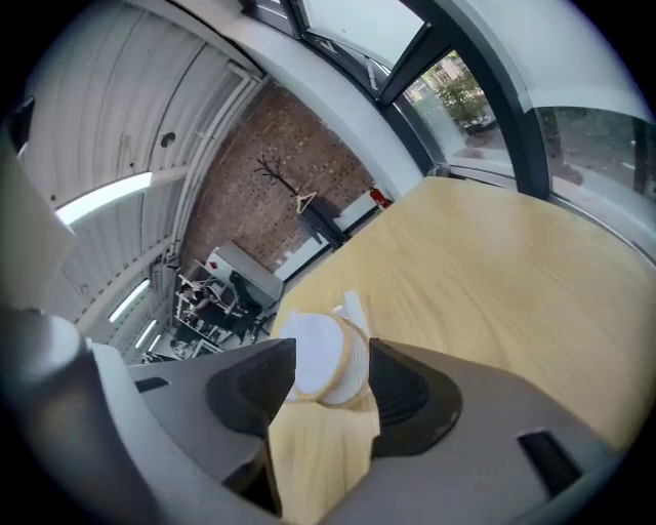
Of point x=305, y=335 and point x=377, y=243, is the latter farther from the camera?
Yes.
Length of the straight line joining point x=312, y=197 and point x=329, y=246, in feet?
~3.6 feet.
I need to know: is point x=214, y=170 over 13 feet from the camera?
No.
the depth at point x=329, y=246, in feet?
~10.0 feet.
